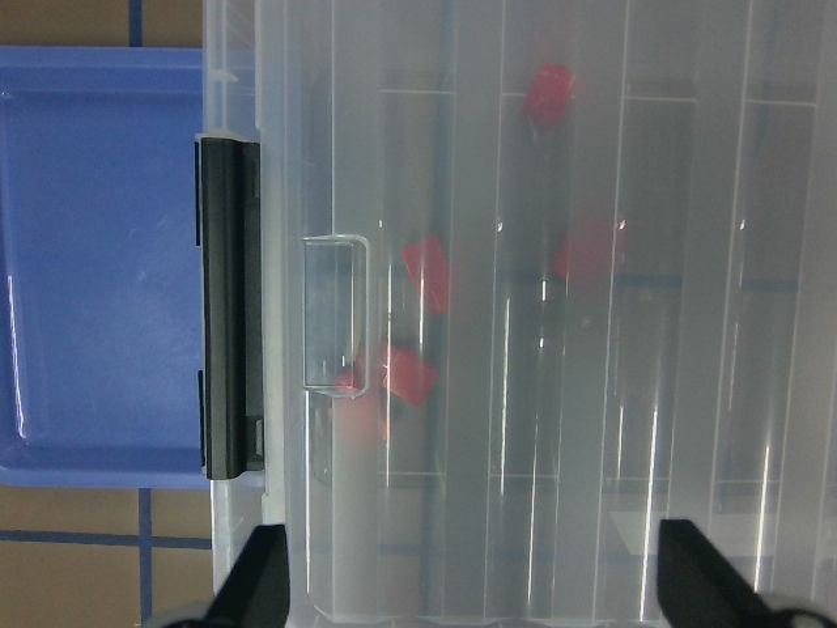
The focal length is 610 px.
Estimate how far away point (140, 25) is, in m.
0.450
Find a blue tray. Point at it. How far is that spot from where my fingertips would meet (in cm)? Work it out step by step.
Where the fingertips would meet: pixel (469, 534), depth ~ 16.0 cm
Blue tray: pixel (100, 123), depth ~ 46.0 cm
Forward = object depth - fingertip depth = 46.0 - 16.0 = 30.0 cm
Right of the fingertips ~ -25.7 cm
Down from the fingertips ~ -20.4 cm
Straight-line distance = sqrt(forward**2 + right**2 + down**2) = sqrt(30.0**2 + (-25.7)**2 + (-20.4)**2) = 44.5 cm
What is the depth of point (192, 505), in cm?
49.9
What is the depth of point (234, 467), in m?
0.297
